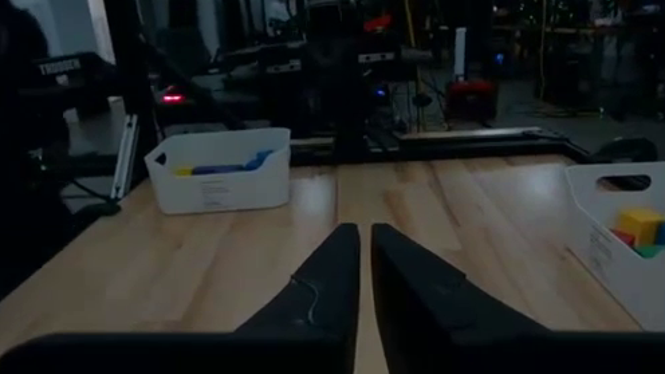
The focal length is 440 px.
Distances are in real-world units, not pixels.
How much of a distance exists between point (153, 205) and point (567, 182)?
531mm

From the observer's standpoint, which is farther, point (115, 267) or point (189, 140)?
point (189, 140)

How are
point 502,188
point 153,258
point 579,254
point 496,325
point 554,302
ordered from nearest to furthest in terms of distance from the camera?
1. point 496,325
2. point 554,302
3. point 579,254
4. point 153,258
5. point 502,188

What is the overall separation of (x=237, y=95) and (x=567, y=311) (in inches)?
36.76

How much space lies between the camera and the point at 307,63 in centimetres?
57.0

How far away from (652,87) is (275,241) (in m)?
4.679

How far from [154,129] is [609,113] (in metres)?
4.562

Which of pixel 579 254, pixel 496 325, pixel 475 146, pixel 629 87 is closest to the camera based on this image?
pixel 496 325

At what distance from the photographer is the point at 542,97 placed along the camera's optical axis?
14.999 ft

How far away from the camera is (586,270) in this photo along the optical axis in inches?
16.51

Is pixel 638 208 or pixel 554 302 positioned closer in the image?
pixel 554 302

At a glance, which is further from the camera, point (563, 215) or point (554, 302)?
point (563, 215)

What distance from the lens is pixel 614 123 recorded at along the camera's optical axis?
384.6cm

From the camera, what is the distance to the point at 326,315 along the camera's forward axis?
2.51 inches

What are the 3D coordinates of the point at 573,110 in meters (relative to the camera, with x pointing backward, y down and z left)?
(-4.337, -0.762, -2.389)

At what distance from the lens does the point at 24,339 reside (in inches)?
14.55

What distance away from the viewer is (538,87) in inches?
180.15

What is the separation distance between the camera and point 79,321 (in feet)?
1.276

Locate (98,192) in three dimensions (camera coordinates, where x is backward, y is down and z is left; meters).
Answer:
(-0.690, 0.008, 0.375)

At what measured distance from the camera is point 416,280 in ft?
0.251

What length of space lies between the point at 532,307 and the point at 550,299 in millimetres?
21

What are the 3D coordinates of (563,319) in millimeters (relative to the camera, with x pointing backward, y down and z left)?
(-358, 106, -186)

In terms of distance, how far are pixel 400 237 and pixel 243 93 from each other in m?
1.087
